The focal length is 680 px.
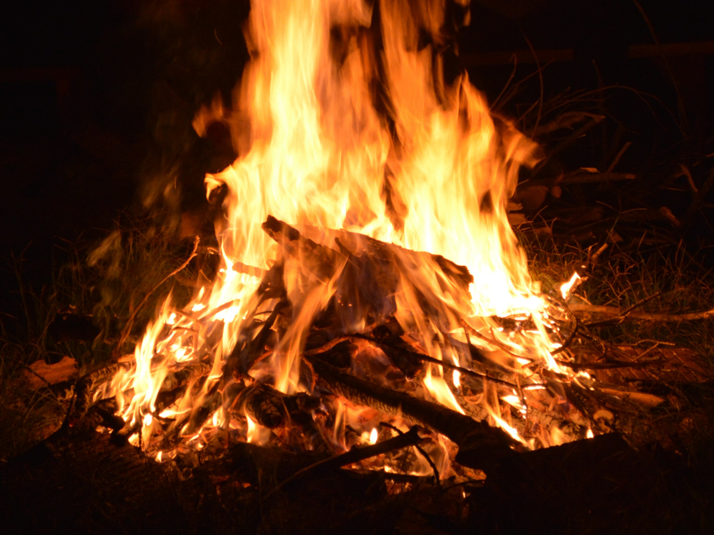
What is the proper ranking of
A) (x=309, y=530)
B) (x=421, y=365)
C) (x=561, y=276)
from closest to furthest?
1. (x=309, y=530)
2. (x=421, y=365)
3. (x=561, y=276)

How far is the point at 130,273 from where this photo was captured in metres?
4.26

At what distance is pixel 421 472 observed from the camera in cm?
263

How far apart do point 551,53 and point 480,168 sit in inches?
101

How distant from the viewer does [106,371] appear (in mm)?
3242

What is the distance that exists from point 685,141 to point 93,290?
4.36 metres

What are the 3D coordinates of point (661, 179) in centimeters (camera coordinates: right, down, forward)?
(242, -70, 542)

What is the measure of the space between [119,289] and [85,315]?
61 centimetres

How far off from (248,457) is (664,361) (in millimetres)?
1988

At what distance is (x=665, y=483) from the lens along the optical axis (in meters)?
2.35

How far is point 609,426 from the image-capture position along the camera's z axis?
109 inches

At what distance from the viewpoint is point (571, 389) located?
2905 millimetres

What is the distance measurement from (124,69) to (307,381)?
424 cm

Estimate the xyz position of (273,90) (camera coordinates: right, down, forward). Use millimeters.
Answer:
(-491, -1039, 4016)

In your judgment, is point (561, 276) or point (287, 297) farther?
point (561, 276)

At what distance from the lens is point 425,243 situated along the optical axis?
3.89m

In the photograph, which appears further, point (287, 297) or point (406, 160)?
point (406, 160)

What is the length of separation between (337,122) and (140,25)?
2897mm

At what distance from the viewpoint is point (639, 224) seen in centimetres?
561

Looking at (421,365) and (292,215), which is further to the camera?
(292,215)

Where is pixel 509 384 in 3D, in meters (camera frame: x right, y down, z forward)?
(0.64, 0.49, 2.88)

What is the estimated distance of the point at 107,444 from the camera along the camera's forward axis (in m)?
2.79

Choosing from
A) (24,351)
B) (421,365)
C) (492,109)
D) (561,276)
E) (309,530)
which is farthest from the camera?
(492,109)
